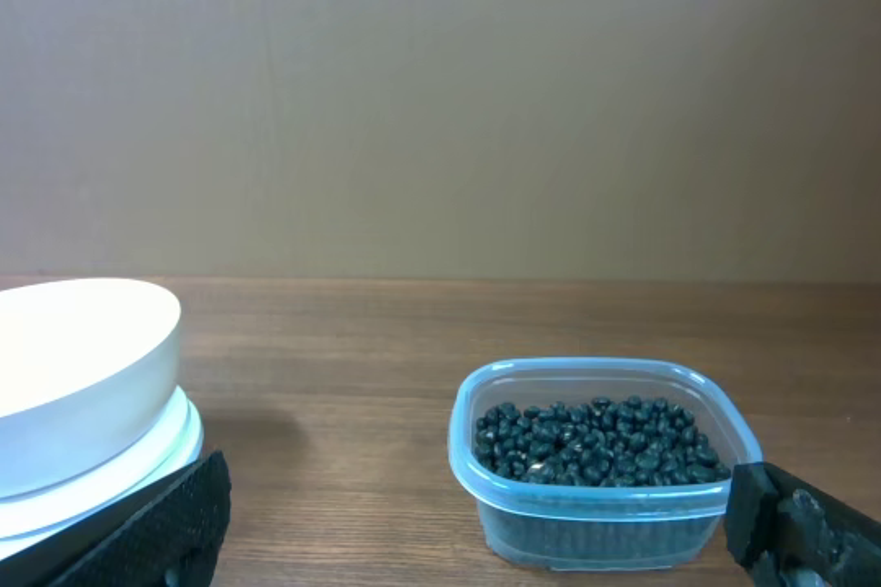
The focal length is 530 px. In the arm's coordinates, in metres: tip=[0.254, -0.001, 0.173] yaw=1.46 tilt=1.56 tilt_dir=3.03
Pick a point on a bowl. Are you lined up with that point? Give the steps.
Bowl: at (74, 339)
Spot straight below the gripper: below the image
Offset right in the image ≈ -0.295 m
Offset up in the image ≈ 0.249 m
Image right, in the arm's axes = (cos(yaw), sin(yaw)) = (cos(1.46), sin(1.46)) = (0.111, 0.994)
Image up, in the arm's axes = (-sin(yaw), cos(yaw)) = (-0.994, 0.111)
Move = offset right × image right + offset up × image up = -0.295 × (0.111, 0.994) + 0.249 × (-0.994, 0.111) = (-0.280, -0.266) m
New position = tip + move = (0.254, -0.001) + (-0.280, -0.266) = (-0.026, -0.267) m
Length of the move = √((-0.280)² + (-0.266)²) = 0.386 m
Lined up (within 0.02 m)? 0.386 ≥ 0.02, so no
